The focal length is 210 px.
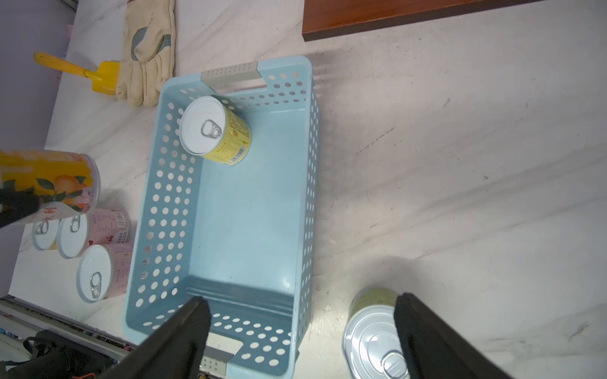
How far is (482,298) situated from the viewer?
0.699 ft

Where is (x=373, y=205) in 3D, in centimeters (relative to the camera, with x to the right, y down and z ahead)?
(8.9, 2.2, 25.8)

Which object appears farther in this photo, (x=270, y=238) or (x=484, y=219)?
(x=270, y=238)

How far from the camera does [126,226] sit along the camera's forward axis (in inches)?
14.73

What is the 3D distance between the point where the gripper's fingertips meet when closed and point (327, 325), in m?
0.193

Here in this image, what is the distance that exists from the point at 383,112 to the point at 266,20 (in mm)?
250

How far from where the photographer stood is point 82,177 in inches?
8.66

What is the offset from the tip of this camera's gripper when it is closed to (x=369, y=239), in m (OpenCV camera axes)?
(0.082, 0.009, 0.159)

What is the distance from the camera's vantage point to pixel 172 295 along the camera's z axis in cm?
29.6

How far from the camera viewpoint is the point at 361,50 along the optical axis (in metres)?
0.294

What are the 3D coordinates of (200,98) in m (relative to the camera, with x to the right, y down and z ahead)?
(-0.132, -0.108, 0.284)

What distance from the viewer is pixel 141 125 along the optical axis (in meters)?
0.412

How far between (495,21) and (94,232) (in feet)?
1.990

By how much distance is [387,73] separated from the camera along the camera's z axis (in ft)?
0.911

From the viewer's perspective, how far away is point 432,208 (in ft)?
0.783

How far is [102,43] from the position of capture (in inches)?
19.60

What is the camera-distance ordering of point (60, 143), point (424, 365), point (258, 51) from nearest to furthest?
point (424, 365) < point (258, 51) < point (60, 143)

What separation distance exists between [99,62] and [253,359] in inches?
25.96

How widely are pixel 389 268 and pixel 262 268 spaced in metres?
0.160

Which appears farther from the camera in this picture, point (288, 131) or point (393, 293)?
point (288, 131)

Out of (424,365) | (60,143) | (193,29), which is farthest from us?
(60,143)

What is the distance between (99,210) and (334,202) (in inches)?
15.21

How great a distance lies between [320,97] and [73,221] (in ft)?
1.401

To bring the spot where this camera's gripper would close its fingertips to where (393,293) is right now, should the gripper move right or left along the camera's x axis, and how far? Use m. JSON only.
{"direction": "right", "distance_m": 0.099}

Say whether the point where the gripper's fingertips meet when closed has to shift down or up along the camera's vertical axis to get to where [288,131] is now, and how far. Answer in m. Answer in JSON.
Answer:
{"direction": "up", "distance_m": 0.123}

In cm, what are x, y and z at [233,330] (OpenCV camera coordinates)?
(-7.6, 15.5, 24.3)

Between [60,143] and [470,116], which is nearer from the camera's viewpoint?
[470,116]
